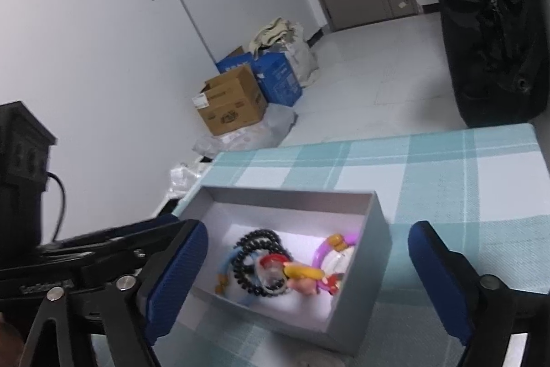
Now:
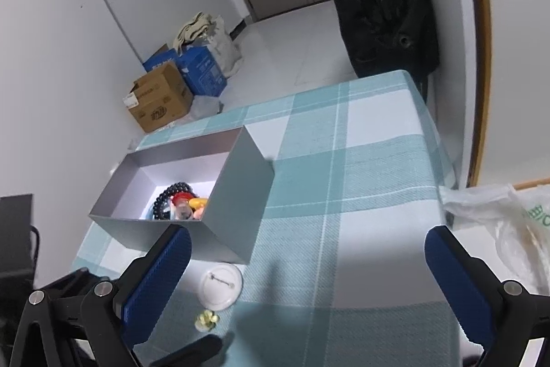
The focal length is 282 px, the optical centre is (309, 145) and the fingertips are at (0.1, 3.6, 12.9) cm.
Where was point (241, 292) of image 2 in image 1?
out of view
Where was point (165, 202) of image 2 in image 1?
[249, 256]
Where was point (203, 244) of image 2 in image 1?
[308, 337]
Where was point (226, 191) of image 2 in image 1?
[353, 282]
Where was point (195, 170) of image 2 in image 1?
[289, 220]
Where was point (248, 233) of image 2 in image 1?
[360, 321]
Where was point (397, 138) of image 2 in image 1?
[535, 218]
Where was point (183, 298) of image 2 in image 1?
out of view
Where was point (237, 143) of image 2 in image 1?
[370, 217]
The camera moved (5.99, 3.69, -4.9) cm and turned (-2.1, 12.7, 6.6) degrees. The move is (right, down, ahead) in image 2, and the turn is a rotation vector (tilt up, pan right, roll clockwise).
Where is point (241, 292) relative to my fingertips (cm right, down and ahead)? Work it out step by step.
In image 1: out of view, so can't triangulate
Estimated depth ≈ 18.5 cm
Right of the camera ≈ -5.0 cm
Down from the camera ≈ 11.0 cm
Offset = (right, down, depth) − fingertips = (-5.0, 11.0, 18.5) − (0.1, 3.6, 12.9) = (-5.1, 7.4, 5.6) cm
Between the fingers? no
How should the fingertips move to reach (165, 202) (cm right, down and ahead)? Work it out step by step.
In image 1: (249, 256)
Lens distortion: noticeable, but triangulation still works here
Corrected for the turn = (249, 256) rotated by (2.1, -12.7, -6.6) degrees = (195, 262)
Disparity in y = 262 − 202 = 60 px
Pixels from centre = 262 − 145 = 117 px
Depth = (focal length × move down − pixels from centre × move ahead) / disparity = (282 × 3.69 − 117 × (-4.9)) / 60 = (1040.58 − (-573.3)) / 60 = 1613.88 / 60 = 26.9 cm
Right of the camera ≈ -15.4 cm
Down from the camera ≈ 6.1 cm
Offset = (right, down, depth) − fingertips = (-15.4, 6.1, 26.9) − (0.1, 3.6, 12.9) = (-15.5, 2.5, 14.0) cm
Between the fingers? no
